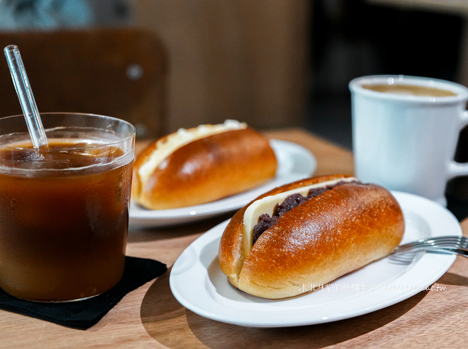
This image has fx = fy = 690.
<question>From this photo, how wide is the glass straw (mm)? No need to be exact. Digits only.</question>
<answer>8</answer>
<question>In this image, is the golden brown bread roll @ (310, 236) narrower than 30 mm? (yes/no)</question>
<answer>no</answer>
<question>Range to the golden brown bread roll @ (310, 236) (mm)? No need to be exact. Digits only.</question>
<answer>431</answer>
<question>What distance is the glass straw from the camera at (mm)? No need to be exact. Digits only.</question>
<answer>423</answer>
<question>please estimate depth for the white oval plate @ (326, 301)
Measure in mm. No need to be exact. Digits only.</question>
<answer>414</answer>
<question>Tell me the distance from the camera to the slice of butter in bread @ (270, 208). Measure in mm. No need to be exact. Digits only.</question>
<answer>455</answer>
